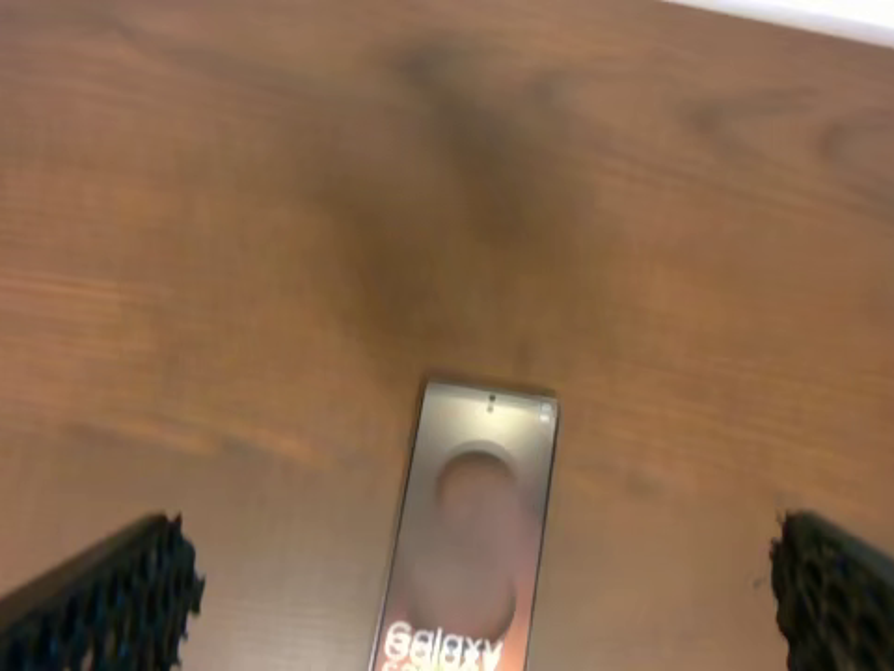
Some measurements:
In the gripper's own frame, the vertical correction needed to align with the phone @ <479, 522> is 15.7 centimeters down.
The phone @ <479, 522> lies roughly 23.4 centimeters from the fingertips.
